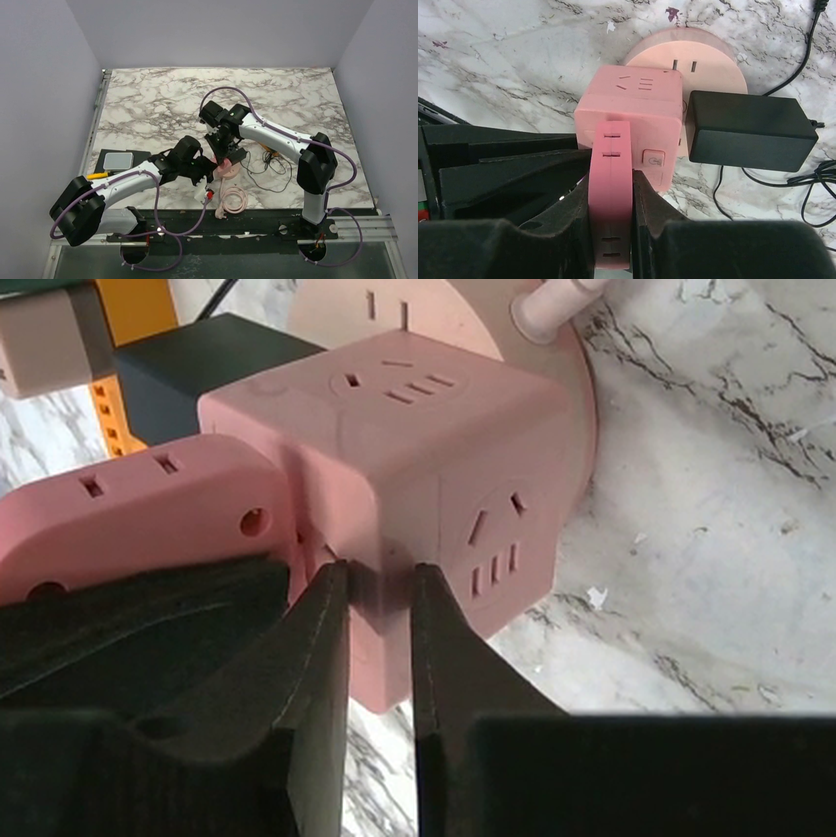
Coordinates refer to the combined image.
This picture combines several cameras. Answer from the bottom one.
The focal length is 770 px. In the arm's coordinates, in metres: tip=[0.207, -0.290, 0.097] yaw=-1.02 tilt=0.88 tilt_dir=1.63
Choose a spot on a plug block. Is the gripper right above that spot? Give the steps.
Plug block: at (129, 521)
Spot straight below the gripper: (479, 533)
Error right in the picture ≈ -0.017 m
Error up in the picture ≈ 0.024 m
Picture right, in the arm's axes = (cos(yaw), sin(yaw)) = (cos(-1.02), sin(-1.02)) = (0.523, -0.852)
Picture up, in the arm's axes = (-sin(yaw), cos(yaw)) = (0.852, 0.523)
Move = error right * picture right + error up * picture up = -0.017 * (0.523, -0.852) + 0.024 * (0.852, 0.523) = (0.012, 0.027) m
New position = tip + move = (0.207, -0.290) + (0.012, 0.027) = (0.219, -0.263) m
Distance to move = sqrt(0.012^2 + 0.027^2) = 0.030 m
Lined up (within 0.02 m)? 0.030 >= 0.02, so no
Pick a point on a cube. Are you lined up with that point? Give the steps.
Cube: at (414, 448)
Spot straight below the gripper: (479, 533)
Error right in the picture ≈ -0.002 m
Error up in the picture ≈ 0.025 m
Picture right, in the arm's axes = (cos(yaw), sin(yaw)) = (cos(-1.02), sin(-1.02)) = (0.523, -0.852)
Picture up, in the arm's axes = (-sin(yaw), cos(yaw)) = (0.852, 0.523)
Move = error right * picture right + error up * picture up = -0.002 * (0.523, -0.852) + 0.025 * (0.852, 0.523) = (0.020, 0.015) m
New position = tip + move = (0.207, -0.290) + (0.020, 0.015) = (0.227, -0.275) m
Distance to move = sqrt(0.020^2 + 0.015^2) = 0.025 m
Lined up (within 0.02 m)? 0.025 >= 0.02, so no
